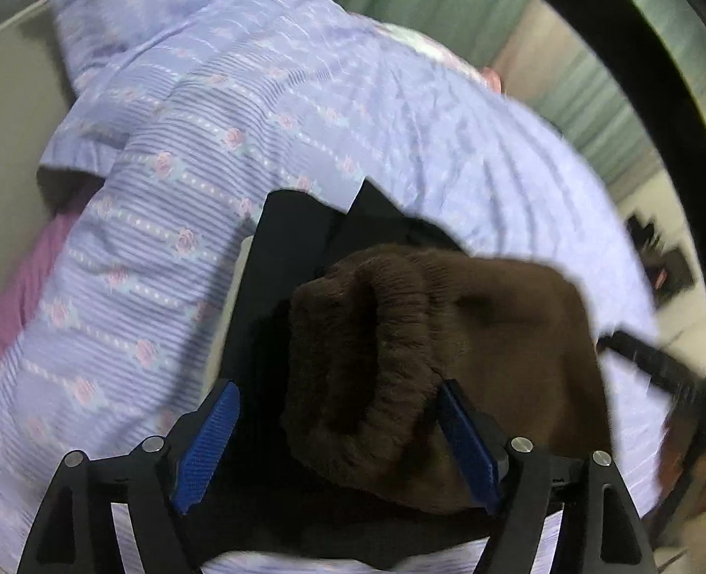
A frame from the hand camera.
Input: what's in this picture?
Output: a gripper with blue pads is over a bed with a striped floral lavender sheet, where a bunched-up brown fabric item lies on top of some black cloth.
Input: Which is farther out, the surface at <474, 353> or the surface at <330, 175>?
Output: surface at <330, 175>
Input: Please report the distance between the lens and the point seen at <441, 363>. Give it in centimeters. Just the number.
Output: 11.6
